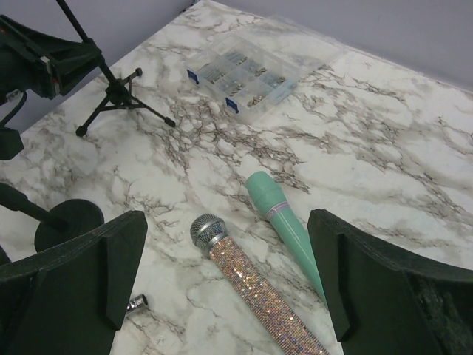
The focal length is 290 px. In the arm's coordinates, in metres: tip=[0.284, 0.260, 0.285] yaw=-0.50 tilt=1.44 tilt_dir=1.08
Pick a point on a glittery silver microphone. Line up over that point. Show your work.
Glittery silver microphone: pixel (291, 334)
Spot straight below the gripper: (258, 301)
Offset right in the image ≈ 0.034 m
Offset up in the image ≈ -0.036 m
Image right, in the arm's axes = (cos(yaw), sin(yaw)) = (cos(-0.50), sin(-0.50)) = (0.878, -0.479)
Image up, in the arm's axes = (-sin(yaw), cos(yaw)) = (0.479, 0.878)
Move = offset right × image right + offset up × image up = 0.034 × (0.878, -0.479) + (-0.036) × (0.479, 0.878) = (0.013, -0.048) m
Goal = tip + move = (0.284, 0.260) + (0.013, -0.048) = (0.297, 0.212) m
Distance to move = √(0.013² + (-0.048)²) = 0.050 m
Lined up already (within 0.02 m)? 0.050 ≥ 0.02, so no
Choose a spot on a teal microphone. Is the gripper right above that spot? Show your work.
Teal microphone: pixel (268, 197)
Spot straight below the gripper: (258, 301)
Offset right in the image ≈ 0.020 m
Offset up in the image ≈ 0.132 m
Image right, in the arm's axes = (cos(yaw), sin(yaw)) = (cos(-0.50), sin(-0.50)) = (0.878, -0.479)
Image up, in the arm's axes = (-sin(yaw), cos(yaw)) = (0.479, 0.878)
Move = offset right × image right + offset up × image up = 0.020 × (0.878, -0.479) + 0.132 × (0.479, 0.878) = (0.081, 0.106) m
Goal = tip + move = (0.284, 0.260) + (0.081, 0.106) = (0.365, 0.366) m
Distance to move = √(0.081² + 0.106²) = 0.133 m
Lined up (within 0.02 m)? 0.133 ≥ 0.02, so no
